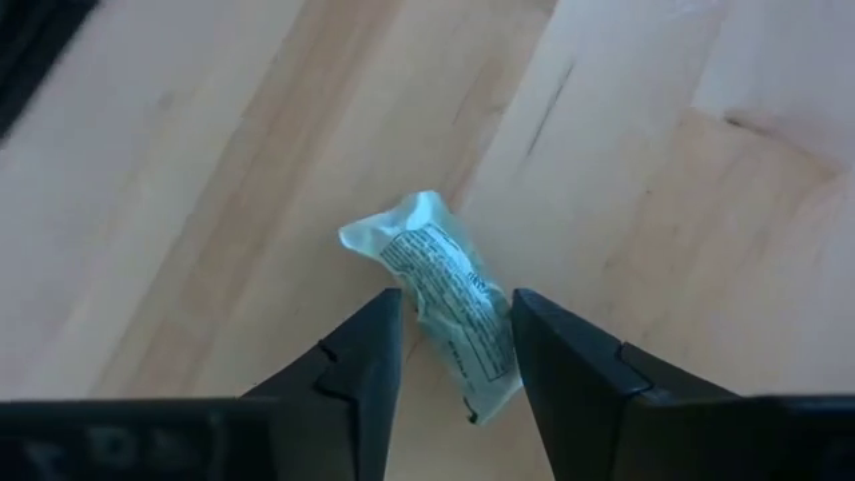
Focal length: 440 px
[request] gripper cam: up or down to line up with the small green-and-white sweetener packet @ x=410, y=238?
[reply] Up.
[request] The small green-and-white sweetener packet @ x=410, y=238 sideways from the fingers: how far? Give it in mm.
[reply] Left: 14mm.
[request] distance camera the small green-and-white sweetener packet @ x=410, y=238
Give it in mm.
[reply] 105mm.
